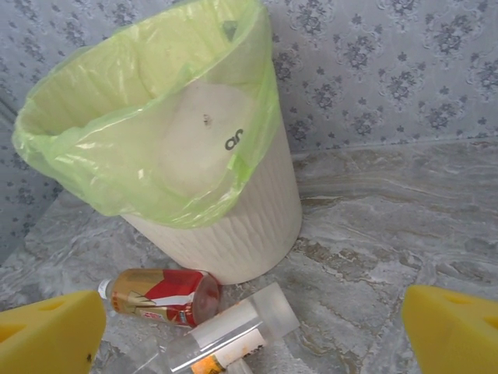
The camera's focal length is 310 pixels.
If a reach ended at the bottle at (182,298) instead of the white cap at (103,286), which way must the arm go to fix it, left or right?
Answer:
left
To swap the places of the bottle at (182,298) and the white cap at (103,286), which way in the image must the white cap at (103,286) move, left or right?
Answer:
right
